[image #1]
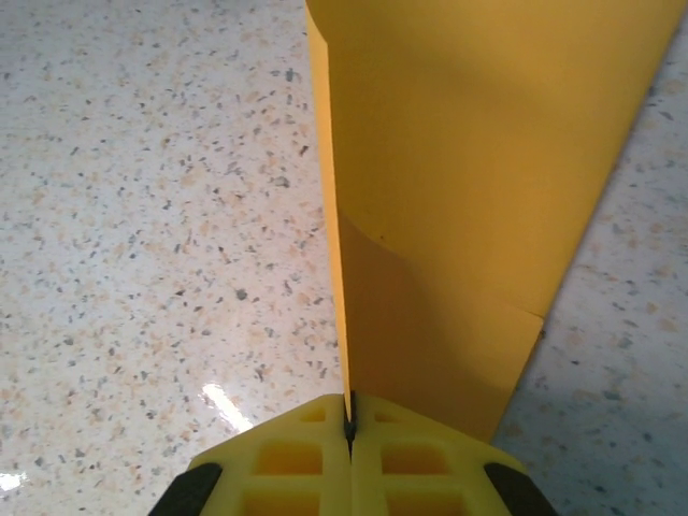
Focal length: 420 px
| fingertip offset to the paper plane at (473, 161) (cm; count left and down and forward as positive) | [-3.2, -4.7, 4.2] |
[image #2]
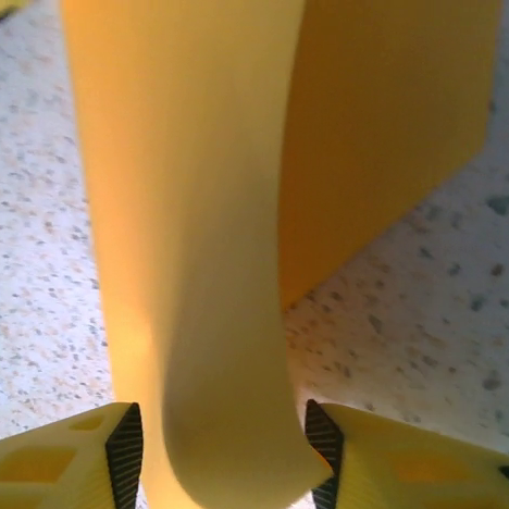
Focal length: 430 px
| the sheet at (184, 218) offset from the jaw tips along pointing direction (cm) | 3.3 |
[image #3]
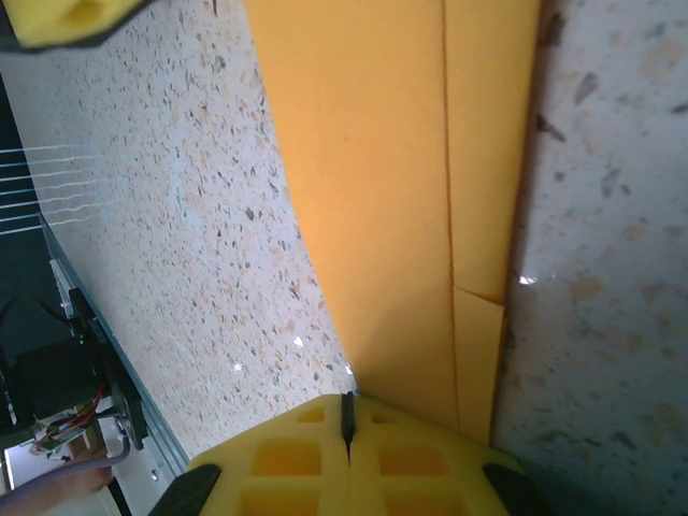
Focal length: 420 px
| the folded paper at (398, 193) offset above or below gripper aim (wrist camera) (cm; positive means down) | -5.3 |
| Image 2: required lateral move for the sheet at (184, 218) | left |
